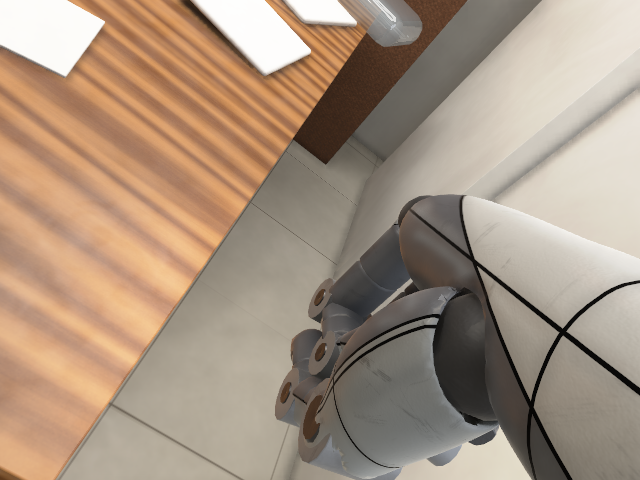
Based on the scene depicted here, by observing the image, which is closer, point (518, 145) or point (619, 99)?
point (619, 99)

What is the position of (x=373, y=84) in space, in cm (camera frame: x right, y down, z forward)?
(23.0, -66.8, 193.2)

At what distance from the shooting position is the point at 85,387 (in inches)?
14.86

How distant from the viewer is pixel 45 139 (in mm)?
494

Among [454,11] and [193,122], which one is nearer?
[193,122]

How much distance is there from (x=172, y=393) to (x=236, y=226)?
0.655 meters

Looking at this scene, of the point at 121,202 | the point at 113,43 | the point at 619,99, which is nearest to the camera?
the point at 121,202

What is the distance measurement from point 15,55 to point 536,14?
1.726m

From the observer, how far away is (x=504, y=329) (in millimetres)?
73

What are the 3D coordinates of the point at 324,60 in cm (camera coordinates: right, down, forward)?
(1.1, -42.2, 105.7)

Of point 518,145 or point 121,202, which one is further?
point 518,145

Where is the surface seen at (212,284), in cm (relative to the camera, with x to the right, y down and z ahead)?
(-34.2, 14.2, 143.1)

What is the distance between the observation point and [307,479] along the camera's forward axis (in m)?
1.127

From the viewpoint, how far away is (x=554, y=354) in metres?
0.063

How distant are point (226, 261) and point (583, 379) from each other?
1.502 m

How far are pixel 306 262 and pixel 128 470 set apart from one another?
3.049 ft

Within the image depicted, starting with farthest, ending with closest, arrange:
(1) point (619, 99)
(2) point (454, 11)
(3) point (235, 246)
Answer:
(2) point (454, 11), (3) point (235, 246), (1) point (619, 99)

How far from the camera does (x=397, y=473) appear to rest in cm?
11.4

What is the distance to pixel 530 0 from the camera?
197.2cm

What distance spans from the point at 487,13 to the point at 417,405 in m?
2.344

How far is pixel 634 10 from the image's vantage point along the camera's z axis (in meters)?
1.046

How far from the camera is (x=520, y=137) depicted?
113.8 cm

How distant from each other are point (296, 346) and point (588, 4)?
61.15 inches
